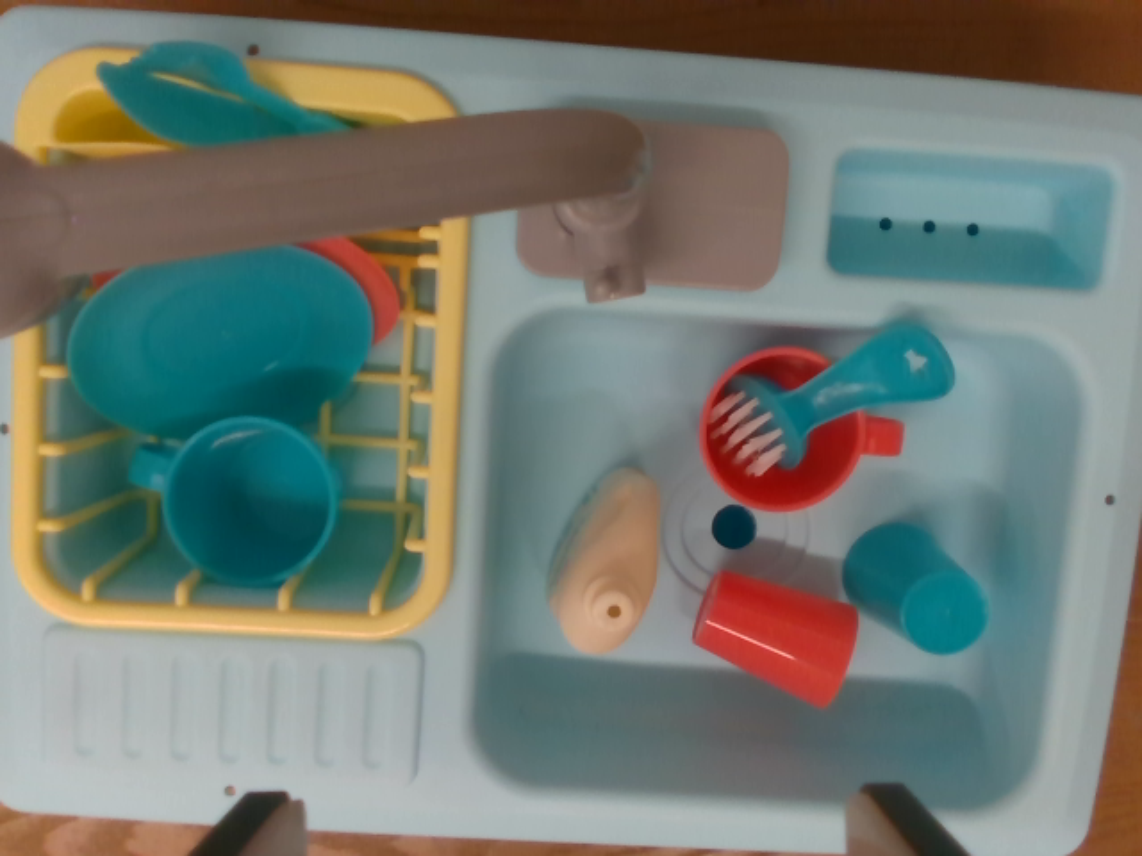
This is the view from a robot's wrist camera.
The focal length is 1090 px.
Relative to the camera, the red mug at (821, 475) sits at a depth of 39.5 cm.
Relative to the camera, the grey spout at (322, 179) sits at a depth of 18.3 cm.
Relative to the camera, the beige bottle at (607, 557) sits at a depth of 35.1 cm.
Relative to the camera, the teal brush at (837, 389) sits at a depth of 37.6 cm.
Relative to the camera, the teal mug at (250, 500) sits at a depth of 41.4 cm.
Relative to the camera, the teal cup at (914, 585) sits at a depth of 38.2 cm.
